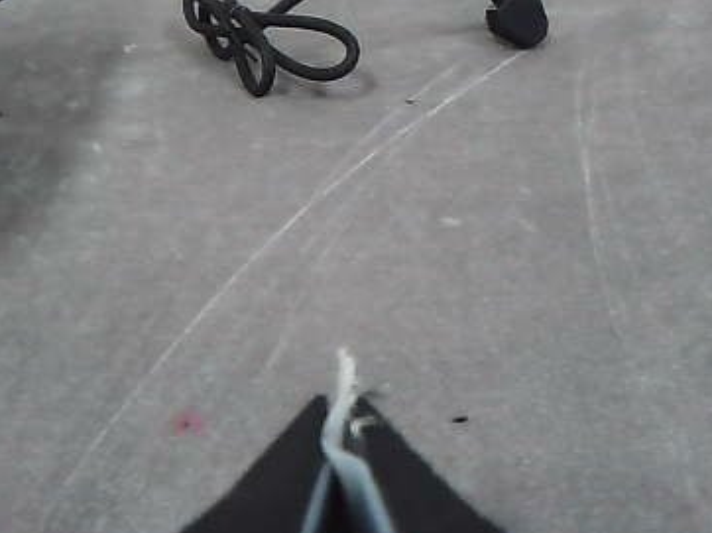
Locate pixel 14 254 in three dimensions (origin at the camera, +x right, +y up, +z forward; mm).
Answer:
(-141, 5, 366)

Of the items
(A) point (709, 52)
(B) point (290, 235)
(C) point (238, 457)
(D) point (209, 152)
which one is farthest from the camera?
(A) point (709, 52)

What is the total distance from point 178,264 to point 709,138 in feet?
0.88

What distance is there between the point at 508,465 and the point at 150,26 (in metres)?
0.42

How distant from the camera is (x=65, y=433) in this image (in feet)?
0.93

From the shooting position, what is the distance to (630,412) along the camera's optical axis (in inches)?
11.40

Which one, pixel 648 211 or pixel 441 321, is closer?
pixel 441 321

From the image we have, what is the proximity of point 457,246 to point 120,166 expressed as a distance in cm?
17.2

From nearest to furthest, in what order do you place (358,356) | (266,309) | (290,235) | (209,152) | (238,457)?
(238,457) < (358,356) < (266,309) < (290,235) < (209,152)

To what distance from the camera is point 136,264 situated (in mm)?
360

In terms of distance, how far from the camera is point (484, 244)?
14.48 inches

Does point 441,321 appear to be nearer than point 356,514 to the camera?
No

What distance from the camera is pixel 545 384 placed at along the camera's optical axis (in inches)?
11.80

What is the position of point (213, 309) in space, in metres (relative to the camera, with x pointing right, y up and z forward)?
(-0.054, -0.016, 0.336)

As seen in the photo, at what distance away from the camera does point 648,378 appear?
30.2 cm

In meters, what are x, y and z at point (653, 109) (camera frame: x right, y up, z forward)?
(0.157, 0.083, 0.470)

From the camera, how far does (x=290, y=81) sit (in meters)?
0.51

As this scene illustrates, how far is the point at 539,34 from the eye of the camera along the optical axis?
0.54m

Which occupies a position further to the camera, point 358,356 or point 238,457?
point 358,356

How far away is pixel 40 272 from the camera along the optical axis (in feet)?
1.17

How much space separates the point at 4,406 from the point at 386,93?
279mm

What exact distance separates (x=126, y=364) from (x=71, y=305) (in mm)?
44

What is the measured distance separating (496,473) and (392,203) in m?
0.16
